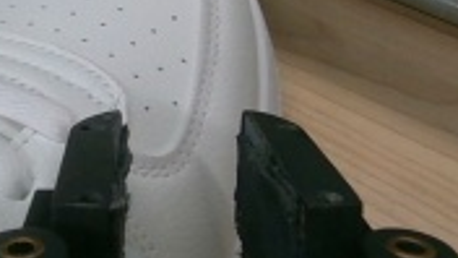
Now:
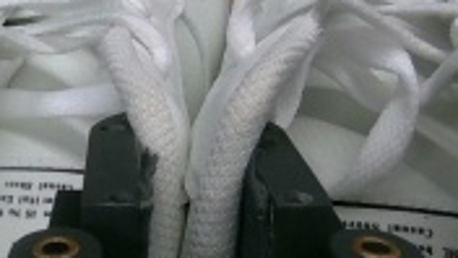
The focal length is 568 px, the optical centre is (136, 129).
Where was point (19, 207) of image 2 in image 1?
out of view
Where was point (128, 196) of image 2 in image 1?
on the gripper
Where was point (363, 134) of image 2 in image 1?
out of view
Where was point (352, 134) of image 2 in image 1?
out of view
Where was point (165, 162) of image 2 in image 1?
out of view
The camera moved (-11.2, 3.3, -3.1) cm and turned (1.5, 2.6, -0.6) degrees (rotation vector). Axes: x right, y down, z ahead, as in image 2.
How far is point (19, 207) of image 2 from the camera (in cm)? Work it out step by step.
Same point in image 1: out of view, so can't triangulate
Depth by eye ≈ 14.0 cm
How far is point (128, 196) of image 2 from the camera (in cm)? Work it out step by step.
Same point in image 1: it moves with the camera, so can't triangulate
Depth by eye ≈ 8.1 cm
